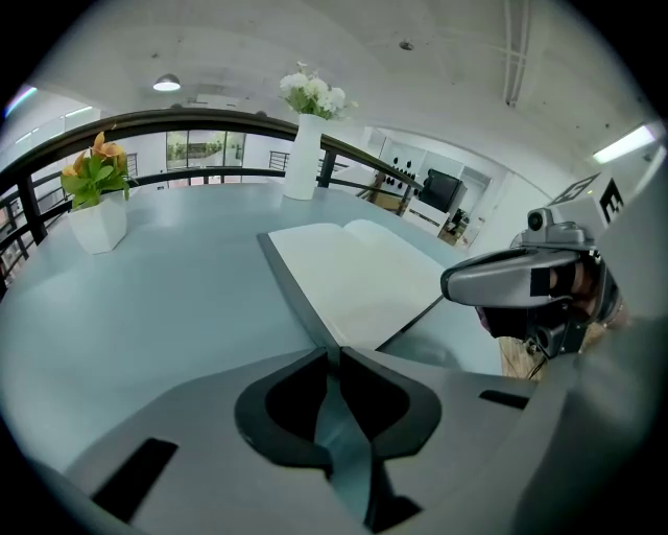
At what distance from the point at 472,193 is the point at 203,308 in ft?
19.056

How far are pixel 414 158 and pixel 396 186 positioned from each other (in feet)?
3.718

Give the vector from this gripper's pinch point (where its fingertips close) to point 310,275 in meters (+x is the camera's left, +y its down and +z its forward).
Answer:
(0.036, -0.045, 0.073)

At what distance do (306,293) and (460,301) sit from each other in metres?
0.137

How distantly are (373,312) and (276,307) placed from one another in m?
0.098

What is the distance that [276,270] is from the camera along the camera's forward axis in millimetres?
173

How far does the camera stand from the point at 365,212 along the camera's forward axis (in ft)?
1.755

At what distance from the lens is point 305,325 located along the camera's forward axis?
0.420 ft

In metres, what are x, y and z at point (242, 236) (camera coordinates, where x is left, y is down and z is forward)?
(0.134, -0.046, 0.208)

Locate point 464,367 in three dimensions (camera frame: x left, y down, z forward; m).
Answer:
(-0.144, 0.110, 0.127)

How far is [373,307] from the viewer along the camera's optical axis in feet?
0.552

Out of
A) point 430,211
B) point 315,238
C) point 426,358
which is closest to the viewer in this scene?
point 426,358

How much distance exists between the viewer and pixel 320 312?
0.144 m

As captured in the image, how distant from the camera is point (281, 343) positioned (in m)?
0.111

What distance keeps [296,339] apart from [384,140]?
19.422 ft

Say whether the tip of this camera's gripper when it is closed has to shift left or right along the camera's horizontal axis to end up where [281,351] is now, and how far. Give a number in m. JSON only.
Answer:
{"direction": "left", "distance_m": 0.048}

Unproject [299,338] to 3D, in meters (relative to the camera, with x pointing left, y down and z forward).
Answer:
(0.029, 0.056, 0.119)

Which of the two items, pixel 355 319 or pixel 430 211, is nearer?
pixel 355 319

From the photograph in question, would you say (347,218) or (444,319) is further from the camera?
(347,218)

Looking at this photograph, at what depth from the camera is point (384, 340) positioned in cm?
13.6

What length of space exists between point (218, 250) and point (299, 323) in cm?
14.0

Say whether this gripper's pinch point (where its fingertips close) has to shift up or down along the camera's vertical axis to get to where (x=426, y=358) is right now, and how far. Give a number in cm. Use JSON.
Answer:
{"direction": "down", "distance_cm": 3.5}

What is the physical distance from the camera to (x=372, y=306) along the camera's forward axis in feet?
0.553

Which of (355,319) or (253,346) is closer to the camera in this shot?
(253,346)

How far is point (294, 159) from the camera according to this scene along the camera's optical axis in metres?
0.380

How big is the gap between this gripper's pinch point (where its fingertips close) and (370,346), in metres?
0.038

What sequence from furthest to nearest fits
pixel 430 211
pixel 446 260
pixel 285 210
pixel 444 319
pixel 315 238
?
pixel 430 211, pixel 446 260, pixel 285 210, pixel 315 238, pixel 444 319
